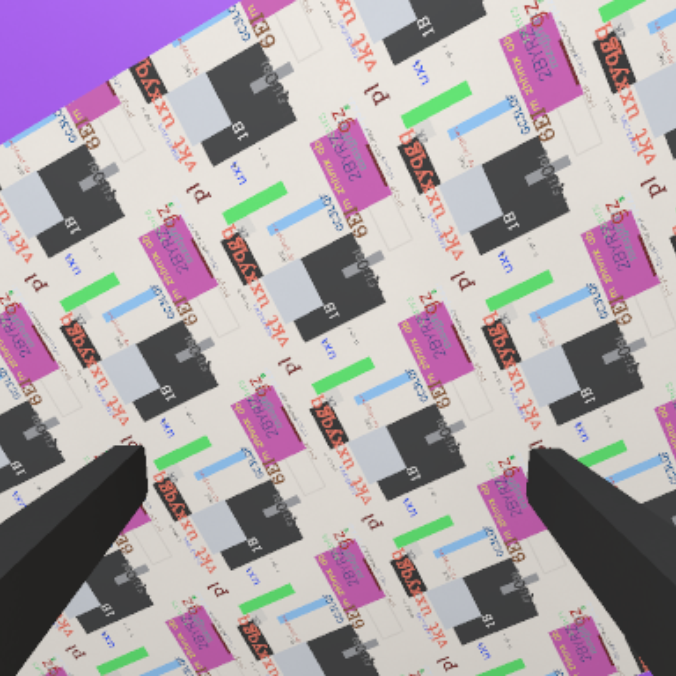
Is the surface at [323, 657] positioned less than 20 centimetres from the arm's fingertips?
Yes
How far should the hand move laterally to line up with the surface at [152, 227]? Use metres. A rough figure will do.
Left 0.05 metres
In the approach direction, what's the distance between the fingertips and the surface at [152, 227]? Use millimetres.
15 millimetres
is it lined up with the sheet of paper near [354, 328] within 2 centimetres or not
No
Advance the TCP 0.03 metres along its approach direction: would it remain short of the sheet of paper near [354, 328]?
No
